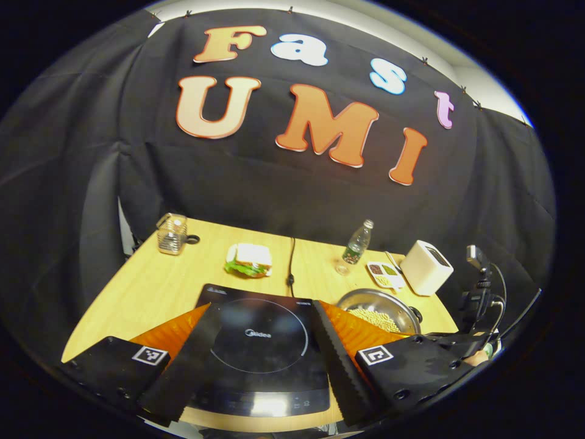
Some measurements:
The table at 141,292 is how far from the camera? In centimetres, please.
32.1 cm.
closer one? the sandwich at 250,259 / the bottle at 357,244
The sandwich.
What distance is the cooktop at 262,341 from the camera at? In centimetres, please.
28.1 cm.
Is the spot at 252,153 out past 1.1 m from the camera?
No.
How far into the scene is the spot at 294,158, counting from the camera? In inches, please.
27.5 in.
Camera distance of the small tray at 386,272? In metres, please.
0.686 m.
